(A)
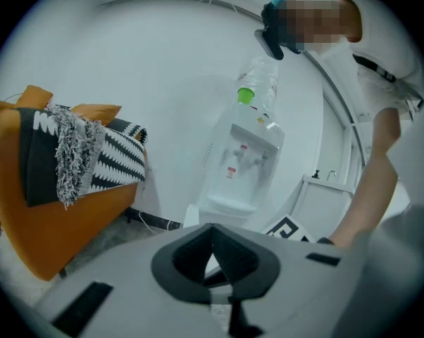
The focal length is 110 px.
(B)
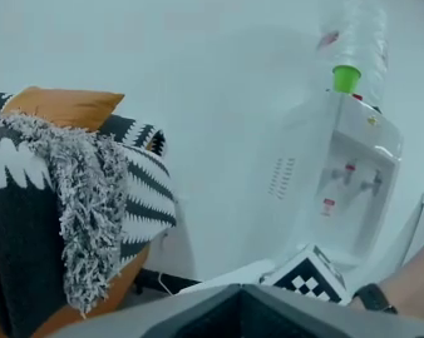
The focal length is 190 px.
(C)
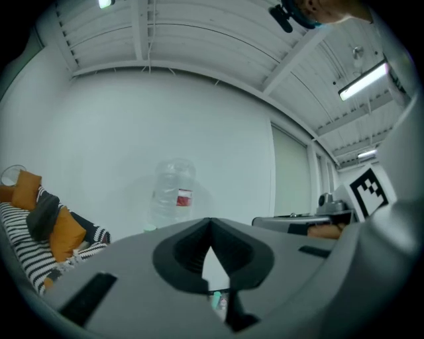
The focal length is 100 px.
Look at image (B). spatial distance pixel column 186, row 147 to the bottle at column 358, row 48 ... 25.4 inches
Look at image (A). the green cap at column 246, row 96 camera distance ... 15.1 inches
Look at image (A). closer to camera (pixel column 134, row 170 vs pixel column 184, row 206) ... pixel column 134, row 170
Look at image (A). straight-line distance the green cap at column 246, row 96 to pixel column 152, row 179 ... 27.2 inches
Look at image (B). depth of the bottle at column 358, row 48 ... 16.3 inches
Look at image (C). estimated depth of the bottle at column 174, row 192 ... 20.8 inches
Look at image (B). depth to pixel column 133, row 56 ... 27.0 inches
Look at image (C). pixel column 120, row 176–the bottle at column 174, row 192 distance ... 23.6 inches
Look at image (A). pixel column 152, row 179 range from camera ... 25.1 inches
